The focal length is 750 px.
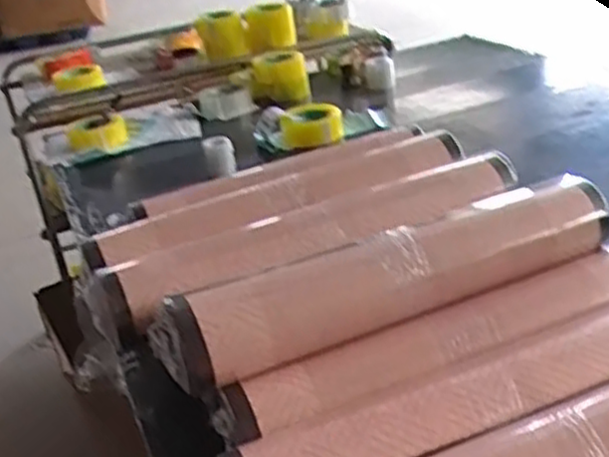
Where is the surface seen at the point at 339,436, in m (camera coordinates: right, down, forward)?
(0.030, 0.177, 0.633)

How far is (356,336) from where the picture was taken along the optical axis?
0.74m

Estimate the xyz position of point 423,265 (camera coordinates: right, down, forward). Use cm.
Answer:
(12.1, 3.8, 75.5)

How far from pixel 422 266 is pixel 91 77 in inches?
54.41

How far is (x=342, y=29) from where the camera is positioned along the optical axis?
7.168 feet

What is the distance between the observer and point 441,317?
76.3cm

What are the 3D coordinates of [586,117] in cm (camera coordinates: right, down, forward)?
(54.5, -21.4, 141.5)

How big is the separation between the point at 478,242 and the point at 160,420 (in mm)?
399

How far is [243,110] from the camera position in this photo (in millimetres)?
1709

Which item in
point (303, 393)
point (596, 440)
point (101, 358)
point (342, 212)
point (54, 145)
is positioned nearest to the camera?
point (596, 440)

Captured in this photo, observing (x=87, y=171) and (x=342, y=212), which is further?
(x=87, y=171)

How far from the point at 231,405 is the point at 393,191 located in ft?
1.05

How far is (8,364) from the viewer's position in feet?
7.91

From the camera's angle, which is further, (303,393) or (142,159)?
(142,159)

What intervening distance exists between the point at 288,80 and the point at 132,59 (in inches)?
33.74

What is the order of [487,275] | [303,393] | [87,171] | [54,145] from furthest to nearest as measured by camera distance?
1. [54,145]
2. [87,171]
3. [487,275]
4. [303,393]

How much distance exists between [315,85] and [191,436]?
4.047ft

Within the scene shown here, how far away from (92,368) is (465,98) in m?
0.95

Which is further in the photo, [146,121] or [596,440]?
[146,121]

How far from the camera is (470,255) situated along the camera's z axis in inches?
30.47

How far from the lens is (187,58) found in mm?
1984

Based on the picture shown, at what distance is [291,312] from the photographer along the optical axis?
721mm

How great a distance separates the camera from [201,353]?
2.251ft
